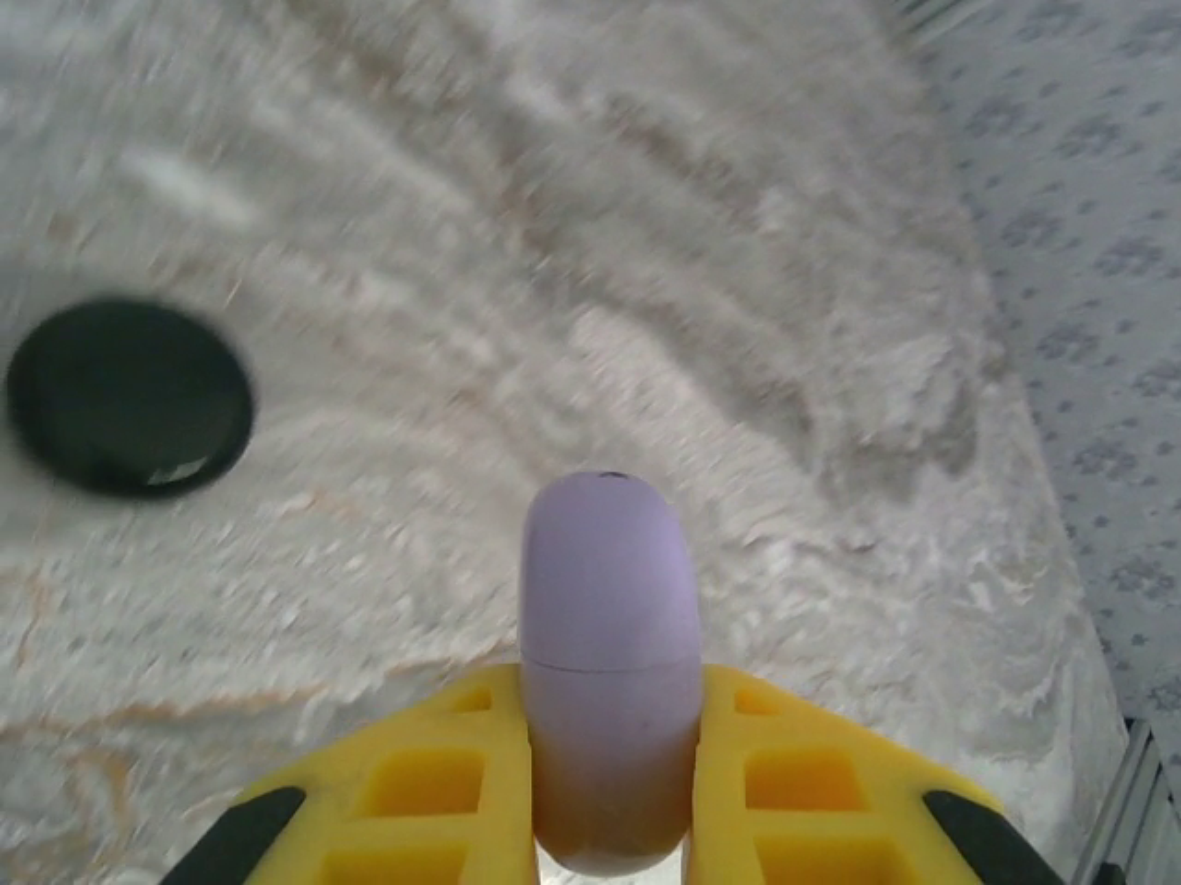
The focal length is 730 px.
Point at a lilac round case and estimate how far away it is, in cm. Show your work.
Position in the image: (609, 585)
Endpoints: (523, 673), (700, 673)
Apparent size = 700 - 523 = 177 px
Actual size ≈ 1.9 cm
Depth = focal length * actual size / apparent size = 730 * 1.9 / 177 = 7.8 cm
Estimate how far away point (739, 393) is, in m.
0.351
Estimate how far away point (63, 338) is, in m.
0.153
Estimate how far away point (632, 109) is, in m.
0.346
